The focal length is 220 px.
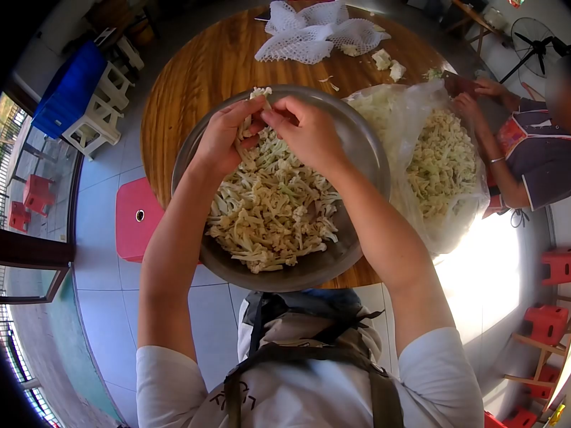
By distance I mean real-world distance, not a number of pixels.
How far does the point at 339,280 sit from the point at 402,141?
0.908 feet

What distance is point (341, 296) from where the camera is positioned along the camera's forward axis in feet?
1.571

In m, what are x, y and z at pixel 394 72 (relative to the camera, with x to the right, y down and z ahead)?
(0.291, -0.405, 0.462)

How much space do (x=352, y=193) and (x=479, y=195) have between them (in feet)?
1.164

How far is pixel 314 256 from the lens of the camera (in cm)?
37.9

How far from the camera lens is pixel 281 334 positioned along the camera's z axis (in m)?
0.408

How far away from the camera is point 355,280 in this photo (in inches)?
15.34

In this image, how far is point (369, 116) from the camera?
1.247ft

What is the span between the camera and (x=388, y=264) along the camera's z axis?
0.838 ft

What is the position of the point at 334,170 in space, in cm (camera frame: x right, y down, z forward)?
(5.7, -5.1, 24.9)

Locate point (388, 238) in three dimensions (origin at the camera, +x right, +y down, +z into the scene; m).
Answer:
(0.126, 0.030, 0.248)

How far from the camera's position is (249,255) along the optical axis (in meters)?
0.321

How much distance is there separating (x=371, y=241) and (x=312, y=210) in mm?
161

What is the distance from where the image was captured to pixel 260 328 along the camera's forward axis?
447 mm

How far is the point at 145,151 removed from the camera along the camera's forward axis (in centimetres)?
46.1

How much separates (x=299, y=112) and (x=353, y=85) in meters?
0.359
